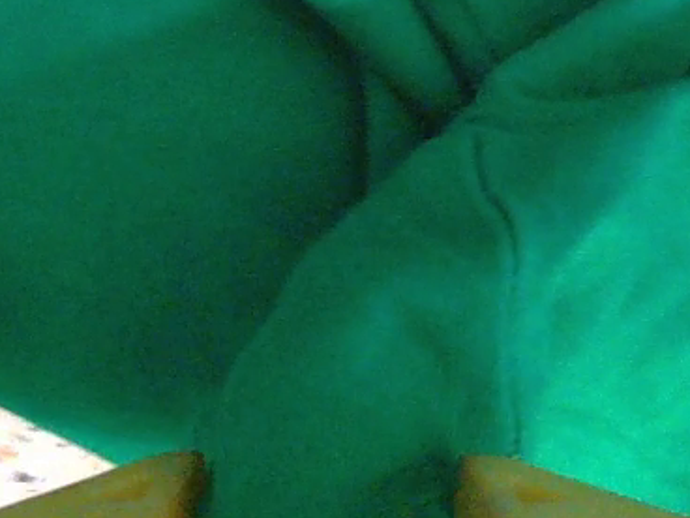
**Question:** Is the spot at pixel column 265, row 276 nearer the camera than the t-shirt located at column 619, row 244, or is it the reverse?
**Answer:** the t-shirt located at column 619, row 244

**Question:** How far is the spot at pixel column 105, row 430 from me, looking through this camera (centimetres)?
**Answer:** 14.9 centimeters

**Question:** Taking 10 centimeters as the threshold, is the spot at pixel column 0, row 111 beyond it from the camera? True or false?
**Answer:** true

**Question:** Can you tell how far the spot at pixel column 584, row 94 is from the camera (centimetres)?
**Answer:** 13.8 centimeters

**Question:** Between the spot at pixel column 0, row 111 and the t-shirt located at column 619, row 244, how far is it (centimetres)?
**Answer:** 11.6 centimeters

**Question:** Quick one: depth of the spot at pixel column 484, row 282 (centimetres)?
**Answer:** 10.7 centimeters

